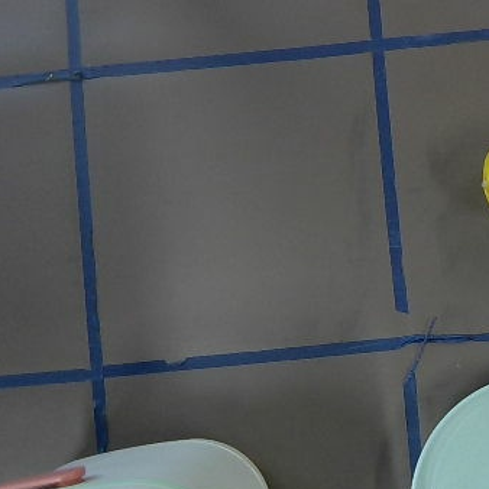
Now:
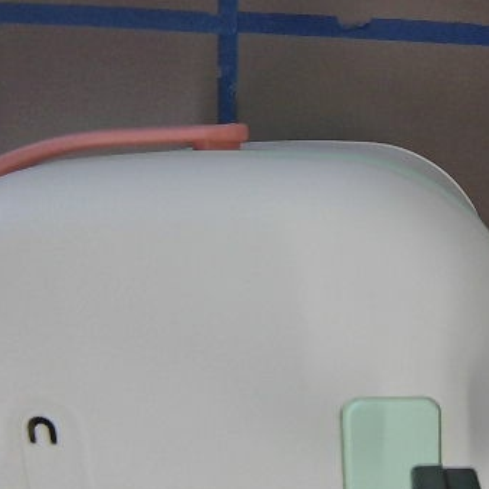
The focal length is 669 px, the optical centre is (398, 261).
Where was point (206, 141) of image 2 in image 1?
[61, 482]
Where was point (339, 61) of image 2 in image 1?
[169, 386]
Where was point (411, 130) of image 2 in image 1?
[221, 421]
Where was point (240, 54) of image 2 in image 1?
[107, 391]
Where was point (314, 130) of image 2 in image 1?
[159, 431]
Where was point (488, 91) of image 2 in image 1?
[265, 390]
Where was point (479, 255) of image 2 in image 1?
out of view
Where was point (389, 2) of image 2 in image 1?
[196, 346]
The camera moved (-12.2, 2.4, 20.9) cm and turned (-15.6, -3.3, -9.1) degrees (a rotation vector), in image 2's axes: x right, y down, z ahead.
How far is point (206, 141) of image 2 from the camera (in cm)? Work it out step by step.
Same point in image 1: (61, 482)
Lens distortion: small
Without the rotation = (61, 482) rotated by (15.6, 3.3, 9.1) degrees = (105, 241)
Parallax in x = 105 - 206 = -101 px
Pixels from centre = 105 - 398 = -293 px
Depth = (focal length * move right - pixels from centre * move ahead) / parallax = (669 * (-12.2) - (-293) * 20.9) / (-101) = (-8161.8 - (-6123.7)) / (-101) = -2038.1 / (-101) = 20.2 cm
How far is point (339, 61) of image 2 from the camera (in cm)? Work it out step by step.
Same point in image 1: (169, 386)
Lens distortion: small
Without the rotation = (169, 386) rotated by (15.6, 3.3, 9.1) degrees = (211, 169)
Parallax in x = 211 - 339 = -128 px
Pixels from centre = 211 - 398 = -187 px
Depth = (focal length * move right - pixels from centre * move ahead) / parallax = (669 * (-12.2) - (-187) * 20.9) / (-128) = (-8161.8 - (-3908.3)) / (-128) = -4253.5 / (-128) = 33.2 cm
